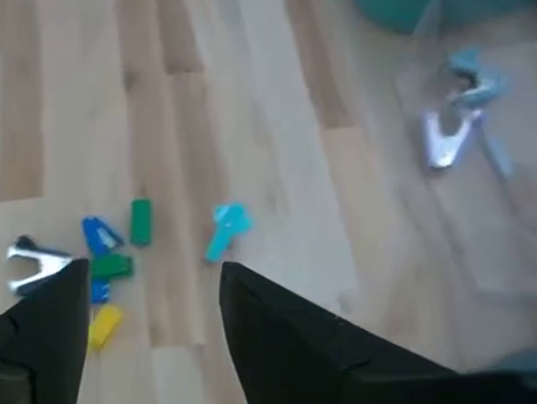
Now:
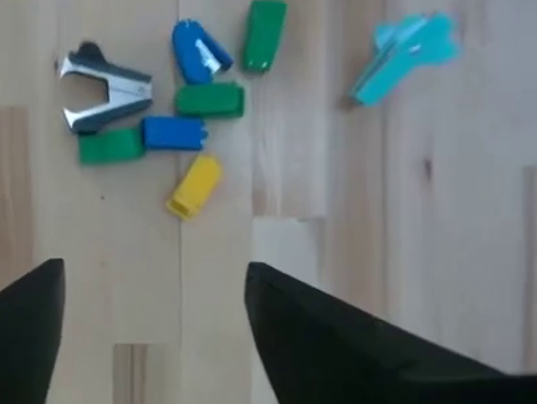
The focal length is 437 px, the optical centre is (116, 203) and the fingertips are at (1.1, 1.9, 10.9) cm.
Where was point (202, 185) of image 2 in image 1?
[106, 326]
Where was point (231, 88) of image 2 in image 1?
[119, 258]
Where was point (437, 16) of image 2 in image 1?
[233, 205]
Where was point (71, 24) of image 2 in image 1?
[17, 224]
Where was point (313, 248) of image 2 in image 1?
[197, 368]
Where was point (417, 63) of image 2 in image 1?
[232, 234]
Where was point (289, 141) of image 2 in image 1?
[169, 291]
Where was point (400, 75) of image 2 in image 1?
[225, 242]
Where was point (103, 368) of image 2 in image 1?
out of view
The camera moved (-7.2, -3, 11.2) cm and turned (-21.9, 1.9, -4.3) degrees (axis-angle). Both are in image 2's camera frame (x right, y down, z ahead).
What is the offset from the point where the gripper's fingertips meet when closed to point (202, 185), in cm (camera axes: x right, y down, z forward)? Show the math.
Match in image 1: (106, 326)
Lens distortion: small
Without the rotation = (106, 326) rotated by (21.9, -1.9, 4.3) degrees = (89, 154)
Disparity in x = 89 − 202 = -113 px
Pixels from centre = 89 − 116 = -27 px
Depth = (focal length × move right − pixels from centre × move ahead) / disparity = (437 × (-7.2) − (-27) × 11.2) / (-113) = (-3146.4 − (-302.4)) / (-113) = -2844 / (-113) = 25.2 cm
Right of the camera = (x − centre x) × depth / focal length = (202 − 116) × 25.2 / 437 = 5.0 cm
Down from the camera = (y − centre y) × depth / focal length = (185 − 203) × 25.2 / 437 = -1.0 cm
Offset = (right, down, depth) − fingertips = (5.0, -1.0, 25.2) − (1.1, 1.9, 10.9) = (3.9, -2.9, 14.3) cm
If I closed now, would that point be between the fingertips? no
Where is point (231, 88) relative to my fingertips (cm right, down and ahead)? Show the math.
Match in image 1: (119, 258)
Lens distortion: small
Without the rotation = (119, 258) rotated by (21.9, -1.9, 4.3) degrees = (106, 88)
Disparity in x = 106 − 231 = -125 px
Pixels from centre = 106 − 116 = -10 px
Depth = (focal length × move right − pixels from centre × move ahead) / disparity = (437 × (-7.2) − (-10) × 11.2) / (-125) = (-3146.4 − (-112)) / (-125) = -3034.4 / (-125) = 24.3 cm
Right of the camera = (x − centre x) × depth / focal length = (231 − 116) × 24.3 / 437 = 6.4 cm
Down from the camera = (y − centre y) × depth / focal length = (88 − 203) × 24.3 / 437 = -6.4 cm
Offset = (right, down, depth) − fingertips = (6.4, -6.4, 24.3) − (1.1, 1.9, 10.9) = (5.3, -8.3, 13.4) cm
If I closed now, would that point be between the fingertips? no
